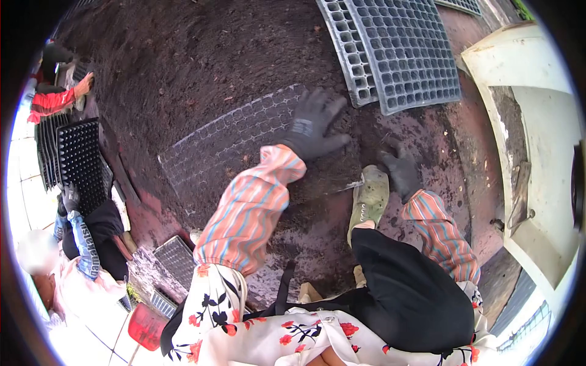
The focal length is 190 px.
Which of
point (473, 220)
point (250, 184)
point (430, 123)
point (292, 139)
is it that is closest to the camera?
point (250, 184)

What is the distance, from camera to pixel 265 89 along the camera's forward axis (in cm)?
36.8

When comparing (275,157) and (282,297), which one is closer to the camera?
(275,157)

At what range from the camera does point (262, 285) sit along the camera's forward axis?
65.0 centimetres

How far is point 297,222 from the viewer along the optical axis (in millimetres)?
525

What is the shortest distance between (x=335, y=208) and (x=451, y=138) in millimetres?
399

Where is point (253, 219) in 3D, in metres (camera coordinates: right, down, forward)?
(-0.069, 0.051, 0.284)

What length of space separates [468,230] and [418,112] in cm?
49.0

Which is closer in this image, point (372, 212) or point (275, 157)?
point (275, 157)

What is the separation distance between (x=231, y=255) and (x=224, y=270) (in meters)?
0.03

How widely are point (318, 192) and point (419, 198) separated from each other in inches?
9.04

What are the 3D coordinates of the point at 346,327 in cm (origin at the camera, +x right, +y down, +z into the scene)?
(6.3, 18.4, 19.1)

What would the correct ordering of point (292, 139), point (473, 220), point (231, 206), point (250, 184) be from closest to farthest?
point (231, 206)
point (250, 184)
point (292, 139)
point (473, 220)

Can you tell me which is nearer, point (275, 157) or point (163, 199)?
point (275, 157)

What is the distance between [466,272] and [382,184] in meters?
0.29

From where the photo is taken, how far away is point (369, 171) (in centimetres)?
42.7

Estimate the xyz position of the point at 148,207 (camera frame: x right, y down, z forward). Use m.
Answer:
(-0.614, 0.087, 0.591)

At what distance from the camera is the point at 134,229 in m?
0.65

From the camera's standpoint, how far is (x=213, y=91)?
368mm

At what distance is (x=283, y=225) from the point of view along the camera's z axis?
53.7 centimetres

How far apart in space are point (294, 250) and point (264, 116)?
0.40 m

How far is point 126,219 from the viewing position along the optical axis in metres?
0.61

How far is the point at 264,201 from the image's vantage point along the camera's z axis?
308mm
